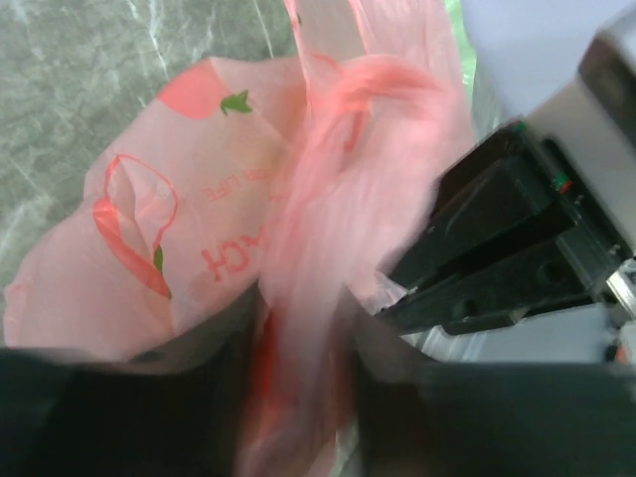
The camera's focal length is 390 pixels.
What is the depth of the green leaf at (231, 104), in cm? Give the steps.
Real size: about 1.9 cm
Opposite edges: (221, 107), (245, 101)
Size in the image = sqrt((245 - 221)^2 + (107 - 101)^2) = 25 px
Distance = focal length * real size / size in the image = 390 * 1.9 / 25 = 29.6 cm
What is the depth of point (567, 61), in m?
0.62
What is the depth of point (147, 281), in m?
0.23
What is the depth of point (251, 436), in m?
0.11
